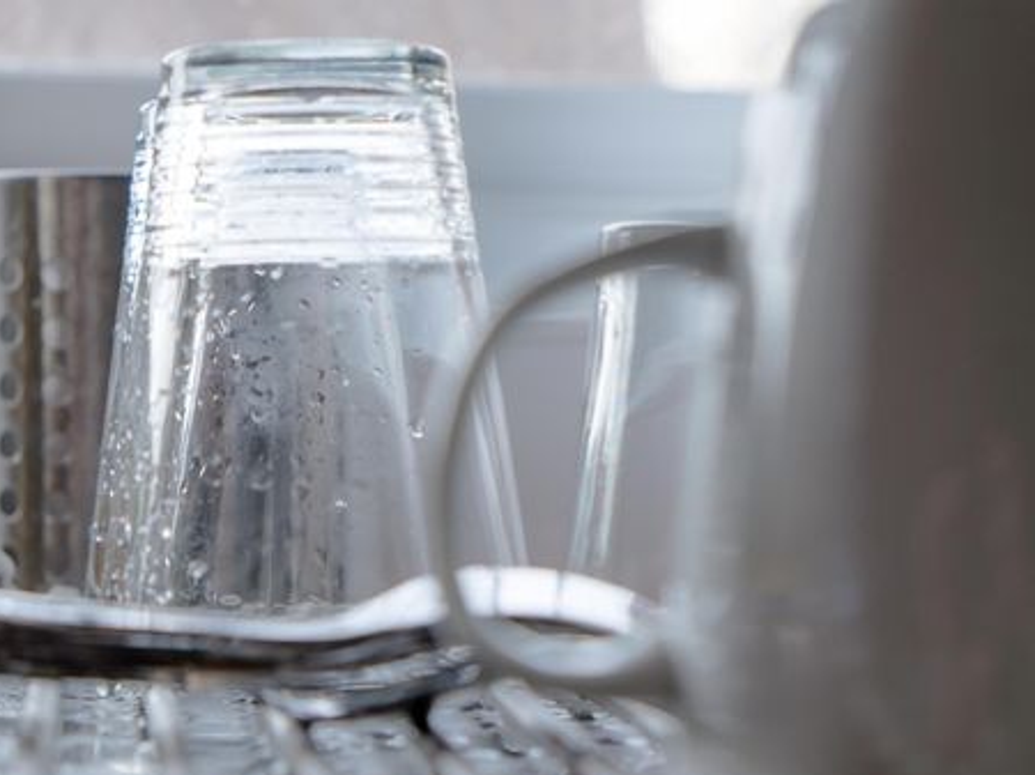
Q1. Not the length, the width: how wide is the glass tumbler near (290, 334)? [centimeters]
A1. 7.9

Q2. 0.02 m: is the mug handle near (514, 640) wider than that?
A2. yes

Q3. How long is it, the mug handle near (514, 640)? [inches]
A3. 2.6

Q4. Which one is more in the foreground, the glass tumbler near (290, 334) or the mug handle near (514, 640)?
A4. mug handle

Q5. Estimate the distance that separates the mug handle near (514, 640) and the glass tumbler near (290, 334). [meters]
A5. 0.178

